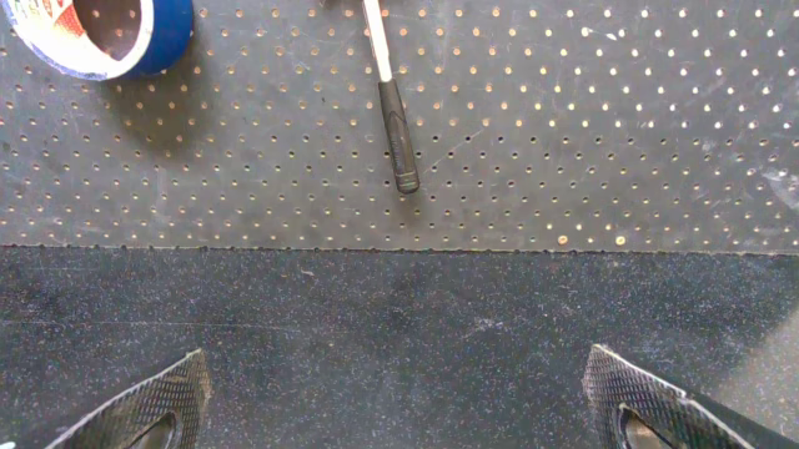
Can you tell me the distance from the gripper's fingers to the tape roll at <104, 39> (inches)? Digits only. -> 13.1
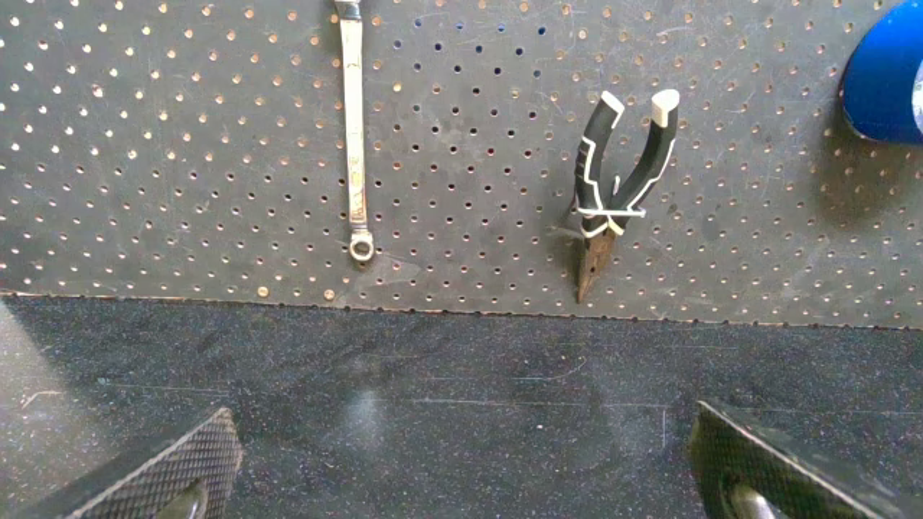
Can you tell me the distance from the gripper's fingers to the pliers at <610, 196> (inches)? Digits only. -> 10.9
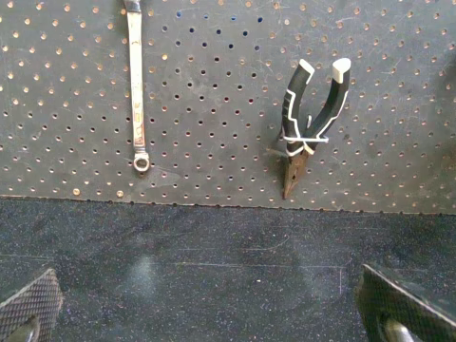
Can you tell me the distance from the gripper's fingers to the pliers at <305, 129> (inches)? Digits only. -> 10.4
